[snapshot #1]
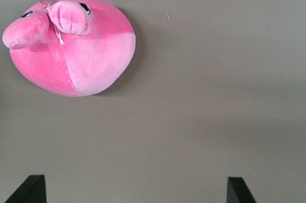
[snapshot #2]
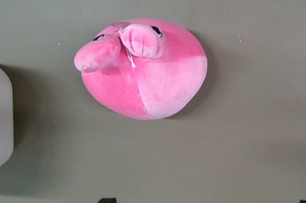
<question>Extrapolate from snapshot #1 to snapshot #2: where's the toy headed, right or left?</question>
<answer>right</answer>
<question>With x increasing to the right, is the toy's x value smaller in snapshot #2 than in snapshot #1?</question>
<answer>no</answer>
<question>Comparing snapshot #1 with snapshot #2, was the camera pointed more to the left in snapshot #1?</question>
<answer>no</answer>
